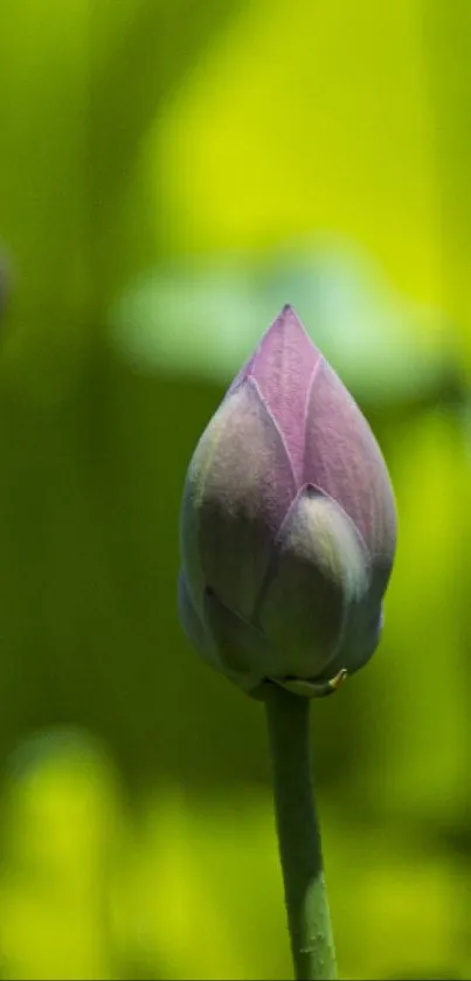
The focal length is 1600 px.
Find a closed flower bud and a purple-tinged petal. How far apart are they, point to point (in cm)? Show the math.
Closed flower bud: at (288, 524), depth ≈ 41.0 cm
Purple-tinged petal: at (235, 501), depth ≈ 41.3 cm
Difference in the image plane ≈ 1.5 cm
Depth difference = 41.3 − 41.0 = 0.3 cm
Total distance = √(difference in the image plane² + depth difference²) = √(1.5² + 0.3²) = 1.5 cm
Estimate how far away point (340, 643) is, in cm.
41.8
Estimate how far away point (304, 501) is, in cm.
41.2
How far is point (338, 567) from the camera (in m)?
0.410
